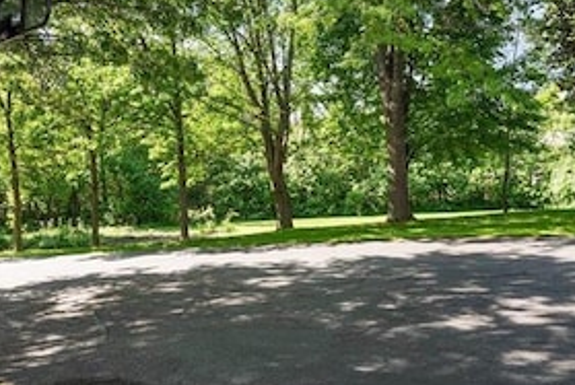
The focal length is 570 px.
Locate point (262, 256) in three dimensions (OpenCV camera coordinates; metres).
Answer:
(-0.50, 1.34, 12.26)

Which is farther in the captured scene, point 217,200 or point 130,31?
point 217,200

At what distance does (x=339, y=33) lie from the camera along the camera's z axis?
1806 centimetres

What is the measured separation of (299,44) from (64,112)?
8994 mm

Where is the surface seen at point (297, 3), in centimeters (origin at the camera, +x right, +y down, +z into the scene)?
(36, -598, 1784)

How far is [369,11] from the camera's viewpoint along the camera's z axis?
13034 millimetres

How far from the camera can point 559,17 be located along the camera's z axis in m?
15.6

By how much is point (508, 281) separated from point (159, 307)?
483 centimetres

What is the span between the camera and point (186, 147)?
19928 mm

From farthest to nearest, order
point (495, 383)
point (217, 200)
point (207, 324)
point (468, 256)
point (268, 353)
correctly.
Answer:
point (217, 200), point (468, 256), point (207, 324), point (268, 353), point (495, 383)

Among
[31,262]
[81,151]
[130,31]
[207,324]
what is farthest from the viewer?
[81,151]

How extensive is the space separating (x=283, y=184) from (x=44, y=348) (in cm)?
1362

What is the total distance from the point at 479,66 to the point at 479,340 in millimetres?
9571

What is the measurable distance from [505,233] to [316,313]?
8800 millimetres

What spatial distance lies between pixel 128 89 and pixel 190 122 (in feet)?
7.50

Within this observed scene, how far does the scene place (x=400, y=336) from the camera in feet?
18.4

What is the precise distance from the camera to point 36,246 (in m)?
20.6

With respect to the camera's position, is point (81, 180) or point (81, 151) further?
point (81, 180)

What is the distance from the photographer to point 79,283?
389 inches

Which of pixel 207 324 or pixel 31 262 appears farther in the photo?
pixel 31 262

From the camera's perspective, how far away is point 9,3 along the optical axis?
15.4 ft

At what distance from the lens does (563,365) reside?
4.57 metres

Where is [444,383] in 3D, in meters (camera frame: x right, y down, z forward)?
(1.18, 1.43, 4.29)
